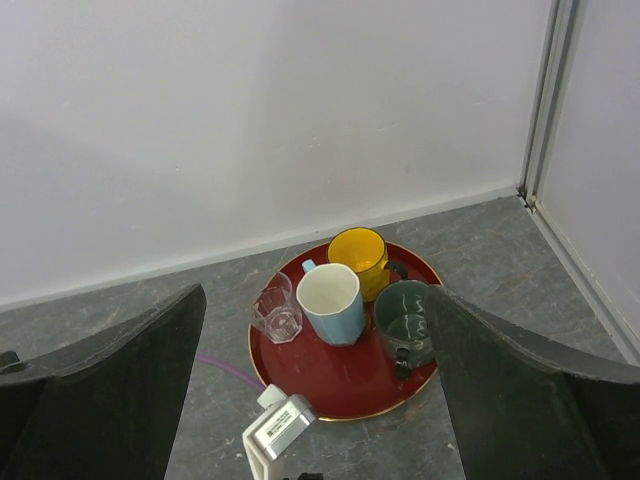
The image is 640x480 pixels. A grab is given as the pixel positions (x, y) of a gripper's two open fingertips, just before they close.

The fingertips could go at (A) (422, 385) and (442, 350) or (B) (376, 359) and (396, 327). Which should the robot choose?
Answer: B

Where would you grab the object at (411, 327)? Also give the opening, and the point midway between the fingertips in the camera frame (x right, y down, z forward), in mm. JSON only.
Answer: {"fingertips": [[383, 359], [430, 343]], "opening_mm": 61, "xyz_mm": [110, 136, 481]}

